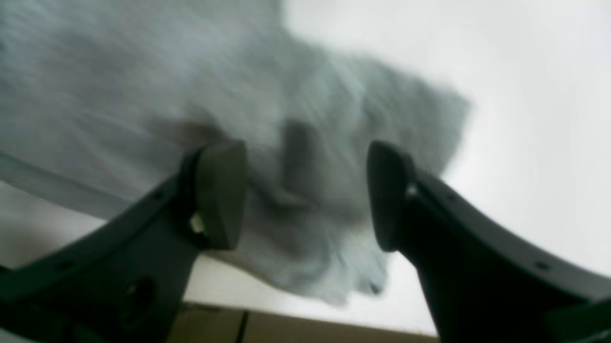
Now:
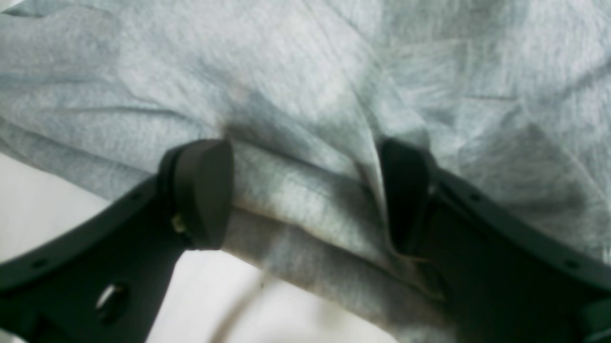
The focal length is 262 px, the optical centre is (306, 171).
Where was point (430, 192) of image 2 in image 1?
on the gripper
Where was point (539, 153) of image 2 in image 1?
out of view
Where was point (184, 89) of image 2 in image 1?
out of view
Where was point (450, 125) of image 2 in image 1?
out of view
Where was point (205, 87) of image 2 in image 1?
out of view
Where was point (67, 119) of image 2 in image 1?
out of view
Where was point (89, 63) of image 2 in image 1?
out of view
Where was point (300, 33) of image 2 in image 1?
out of view
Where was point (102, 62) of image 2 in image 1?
out of view
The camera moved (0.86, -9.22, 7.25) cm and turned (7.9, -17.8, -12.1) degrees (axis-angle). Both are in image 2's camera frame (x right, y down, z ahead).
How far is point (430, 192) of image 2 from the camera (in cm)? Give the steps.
Same point in image 1: it moves with the camera, so can't triangulate
Estimated depth ≈ 7.3 cm
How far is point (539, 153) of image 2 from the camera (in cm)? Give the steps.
Same point in image 1: out of view, so can't triangulate
Estimated depth ≈ 8.9 cm
